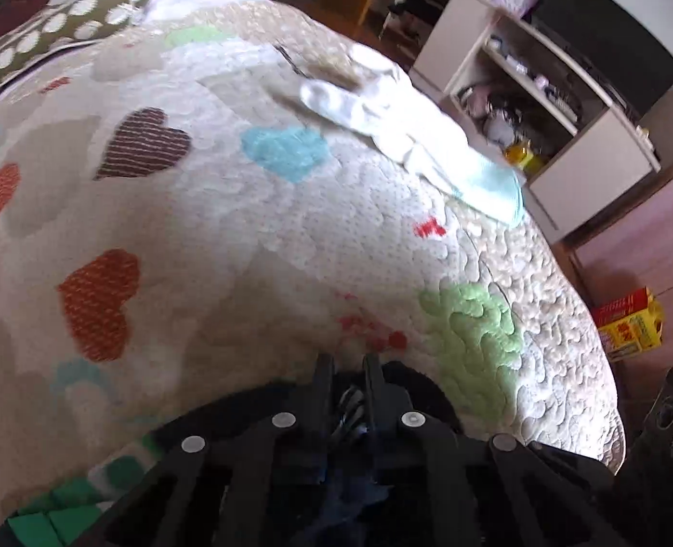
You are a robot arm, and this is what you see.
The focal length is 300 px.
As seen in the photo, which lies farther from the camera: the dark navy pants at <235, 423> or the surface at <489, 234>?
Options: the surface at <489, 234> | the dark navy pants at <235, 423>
the surface at <489, 234>
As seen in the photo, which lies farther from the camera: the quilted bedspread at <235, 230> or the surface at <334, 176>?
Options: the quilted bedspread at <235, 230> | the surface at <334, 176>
the surface at <334, 176>
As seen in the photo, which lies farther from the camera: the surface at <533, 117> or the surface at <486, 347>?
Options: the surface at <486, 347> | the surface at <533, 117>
the surface at <533, 117>
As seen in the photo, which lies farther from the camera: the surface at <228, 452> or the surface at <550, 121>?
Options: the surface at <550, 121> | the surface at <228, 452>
the surface at <550, 121>
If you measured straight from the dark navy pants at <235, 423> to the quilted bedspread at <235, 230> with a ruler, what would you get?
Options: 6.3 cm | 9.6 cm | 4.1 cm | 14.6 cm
9.6 cm
